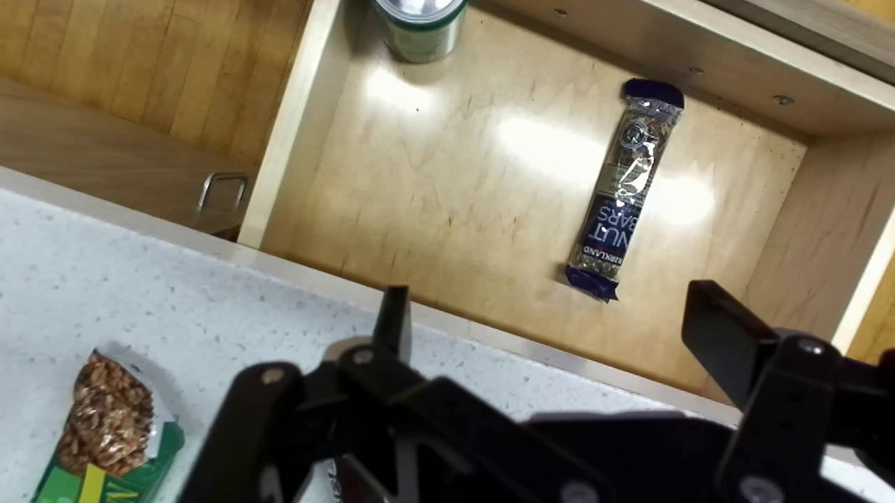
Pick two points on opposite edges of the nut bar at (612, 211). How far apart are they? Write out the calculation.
True size ≈ 16.1 cm
Edges: (584, 293), (658, 81)
Size in pixels = √((658 − 584)² + (293 − 81)²) = 225 px
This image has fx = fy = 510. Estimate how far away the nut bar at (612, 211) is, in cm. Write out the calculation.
Depth = focal length × true size / size in pixels = 510 × 16.1 / 225 = 36.5 cm
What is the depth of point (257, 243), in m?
0.280
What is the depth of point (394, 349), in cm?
12.0
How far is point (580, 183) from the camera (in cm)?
38.1
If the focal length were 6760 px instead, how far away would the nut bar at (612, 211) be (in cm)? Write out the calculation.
Depth = focal length × true size / size in pixels = 6760 × 16.1 / 225 = 483.7 cm
